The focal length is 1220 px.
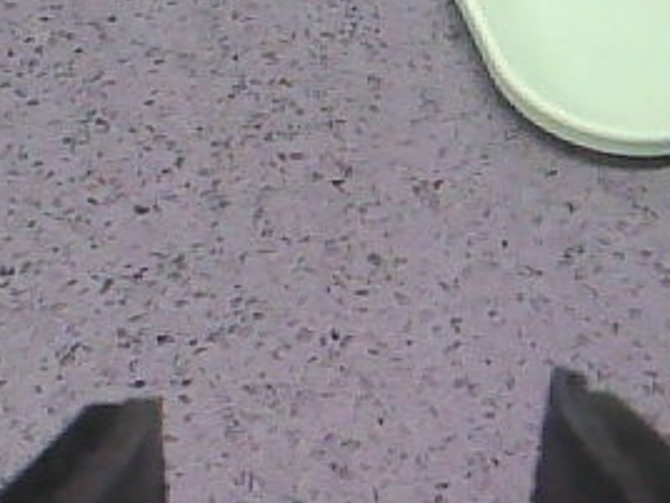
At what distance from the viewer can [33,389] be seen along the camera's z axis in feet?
0.81

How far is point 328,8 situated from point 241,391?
0.364ft

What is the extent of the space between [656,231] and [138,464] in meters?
0.19

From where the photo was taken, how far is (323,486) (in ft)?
0.78

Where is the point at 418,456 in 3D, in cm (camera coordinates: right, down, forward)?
(1.6, 4.0, 24.1)

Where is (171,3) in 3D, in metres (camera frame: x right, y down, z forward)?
(-0.042, -0.063, 0.310)

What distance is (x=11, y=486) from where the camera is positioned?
99 mm

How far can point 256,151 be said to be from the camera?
0.928ft

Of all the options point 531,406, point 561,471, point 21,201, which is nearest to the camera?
point 561,471

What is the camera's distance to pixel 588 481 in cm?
10.4

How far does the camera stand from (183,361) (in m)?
0.25

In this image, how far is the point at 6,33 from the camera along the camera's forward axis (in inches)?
11.90

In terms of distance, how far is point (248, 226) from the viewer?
0.27 meters

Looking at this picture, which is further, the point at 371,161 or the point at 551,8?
the point at 551,8

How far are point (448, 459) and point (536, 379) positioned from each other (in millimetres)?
26

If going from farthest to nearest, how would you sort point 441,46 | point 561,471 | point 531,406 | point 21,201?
point 441,46 → point 21,201 → point 531,406 → point 561,471

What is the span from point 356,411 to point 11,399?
68 mm

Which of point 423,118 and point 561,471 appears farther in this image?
point 423,118

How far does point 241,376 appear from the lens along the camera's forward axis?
0.25m

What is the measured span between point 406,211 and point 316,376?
0.05 metres

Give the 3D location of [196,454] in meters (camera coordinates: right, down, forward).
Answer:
(-0.027, 0.039, 0.240)

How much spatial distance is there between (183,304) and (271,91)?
0.06 meters
